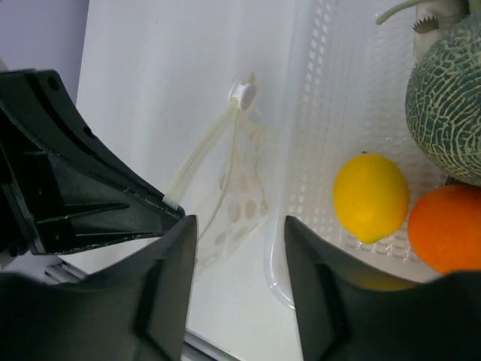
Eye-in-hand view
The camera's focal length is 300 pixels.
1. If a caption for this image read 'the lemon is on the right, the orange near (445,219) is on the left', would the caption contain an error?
Yes.
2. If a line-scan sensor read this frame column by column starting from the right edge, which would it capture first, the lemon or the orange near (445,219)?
The orange.
